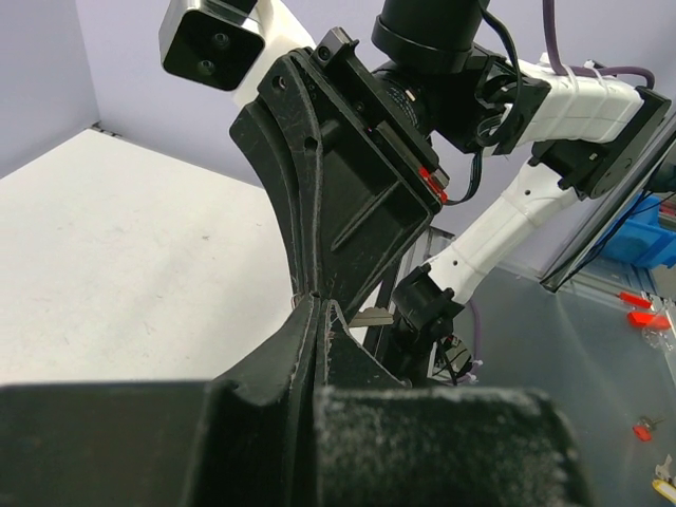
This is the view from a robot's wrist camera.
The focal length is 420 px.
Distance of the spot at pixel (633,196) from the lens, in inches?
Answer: Around 26.0 inches
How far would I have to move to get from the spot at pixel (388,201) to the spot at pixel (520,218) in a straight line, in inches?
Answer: Around 14.0 inches
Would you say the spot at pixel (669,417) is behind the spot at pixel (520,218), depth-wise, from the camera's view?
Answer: Yep
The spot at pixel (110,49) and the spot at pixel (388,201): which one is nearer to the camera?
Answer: The spot at pixel (388,201)
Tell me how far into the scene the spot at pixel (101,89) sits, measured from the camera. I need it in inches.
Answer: Around 34.2 inches
